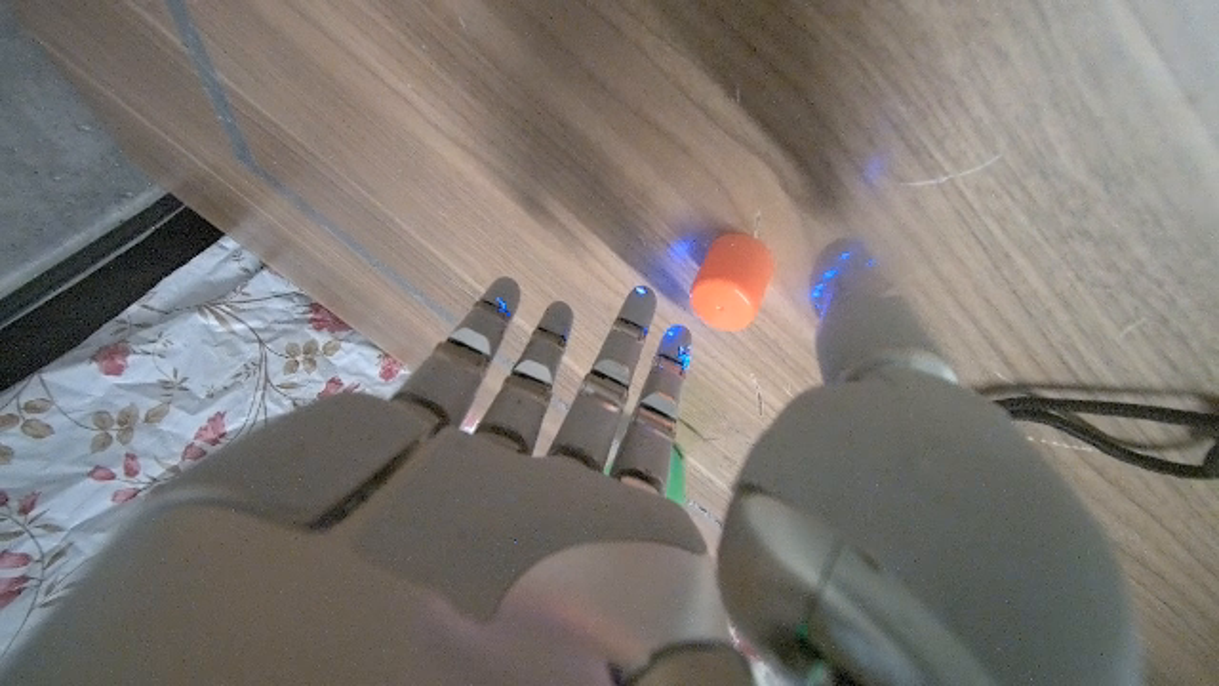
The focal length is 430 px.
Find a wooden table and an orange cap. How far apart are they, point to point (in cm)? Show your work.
Wooden table: at (479, 134), depth ≈ 19.0 cm
Orange cap: at (728, 279), depth ≈ 15.1 cm
Gap across the image ≈ 12.1 cm
Depth gap = 19.0 - 15.1 = 3.9 cm
Distance = √(gap across the image² + depth gap²) = √(12.1² + 3.9²) = 12.7 cm
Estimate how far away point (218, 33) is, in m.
0.230
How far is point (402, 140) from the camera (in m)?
0.219
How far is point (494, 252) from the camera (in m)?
0.256
